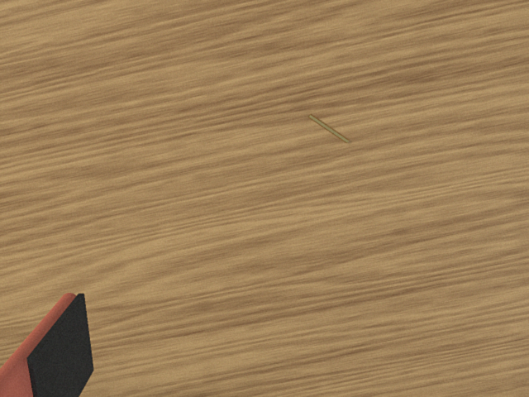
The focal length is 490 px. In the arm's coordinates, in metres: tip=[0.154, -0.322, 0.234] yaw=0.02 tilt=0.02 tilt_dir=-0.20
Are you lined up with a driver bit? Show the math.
Driver bit: at (328, 128)
Going straight down, the gripper lands at: (280, 135)
Offset right in the image ≈ 0.038 m
Offset up in the image ≈ 0.005 m
Image right, in the arm's axes = (cos(yaw), sin(yaw)) = (cos(0.02), sin(0.02)) = (1.000, 0.020)
Image up, in the arm's axes = (-sin(yaw), cos(yaw)) = (-0.020, 1.000)
Move = offset right × image right + offset up × image up = 0.038 × (1.000, 0.020) + 0.005 × (-0.020, 1.000) = (0.038, 0.006) m
New position = tip + move = (0.154, -0.322) + (0.038, 0.006) = (0.192, -0.316) m
Length of the move = √(0.038² + 0.006²) = 0.038 m
Lined up (within 0.02 m)? 0.038 ≥ 0.02, so no
